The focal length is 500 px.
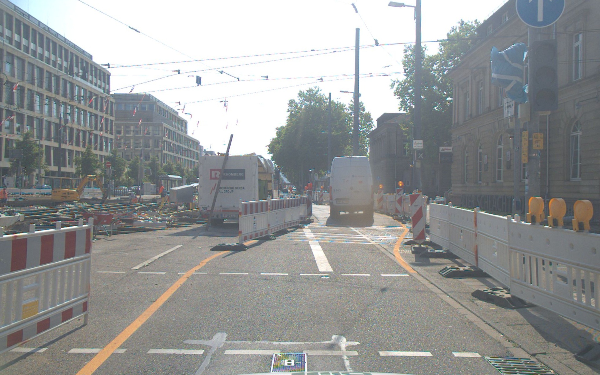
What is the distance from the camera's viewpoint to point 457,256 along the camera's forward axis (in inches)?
417

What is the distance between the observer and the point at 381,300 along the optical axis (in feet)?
22.0

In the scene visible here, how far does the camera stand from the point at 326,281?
801cm

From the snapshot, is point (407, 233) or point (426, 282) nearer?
point (426, 282)

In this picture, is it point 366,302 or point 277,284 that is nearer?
point 366,302

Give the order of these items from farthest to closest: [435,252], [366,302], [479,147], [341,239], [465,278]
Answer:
[479,147], [341,239], [435,252], [465,278], [366,302]

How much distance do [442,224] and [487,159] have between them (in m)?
22.2

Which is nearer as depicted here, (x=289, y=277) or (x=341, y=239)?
(x=289, y=277)

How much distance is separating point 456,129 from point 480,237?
32848mm

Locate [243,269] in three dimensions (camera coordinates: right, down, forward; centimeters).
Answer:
(-111, 146, 910)

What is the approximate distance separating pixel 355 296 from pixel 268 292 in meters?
1.23

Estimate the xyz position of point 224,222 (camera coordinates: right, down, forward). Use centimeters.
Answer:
(-329, 151, 2063)

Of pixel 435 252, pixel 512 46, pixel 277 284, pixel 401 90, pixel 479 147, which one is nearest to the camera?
pixel 512 46

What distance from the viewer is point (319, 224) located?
19.8 m

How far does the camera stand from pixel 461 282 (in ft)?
26.1

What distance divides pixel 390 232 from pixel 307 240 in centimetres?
377

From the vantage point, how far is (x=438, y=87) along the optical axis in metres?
58.1

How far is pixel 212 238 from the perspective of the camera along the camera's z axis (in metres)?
14.2

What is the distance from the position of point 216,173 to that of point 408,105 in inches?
2083

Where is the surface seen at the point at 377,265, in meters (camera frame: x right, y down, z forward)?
(1.39, 1.47, 9.66)

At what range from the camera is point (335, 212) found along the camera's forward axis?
22.7 metres

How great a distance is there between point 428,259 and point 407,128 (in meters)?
54.8

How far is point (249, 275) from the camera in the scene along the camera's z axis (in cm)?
857
